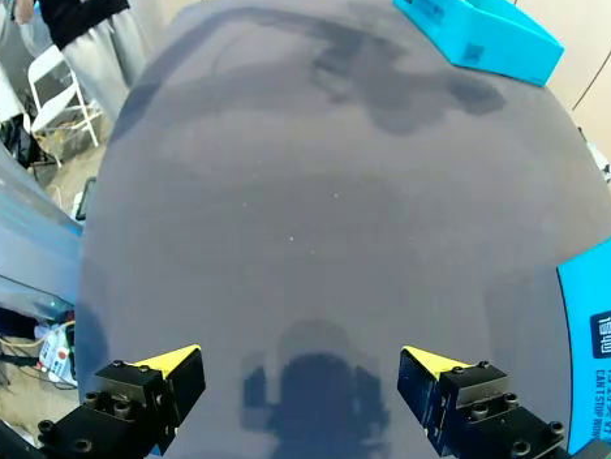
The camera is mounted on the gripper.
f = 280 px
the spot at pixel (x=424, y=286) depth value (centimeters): 25.4
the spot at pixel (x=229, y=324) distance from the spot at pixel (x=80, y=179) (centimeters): 186.2
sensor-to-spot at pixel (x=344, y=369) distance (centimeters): 22.7
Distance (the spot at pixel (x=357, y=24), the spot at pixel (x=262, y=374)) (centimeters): 66.6
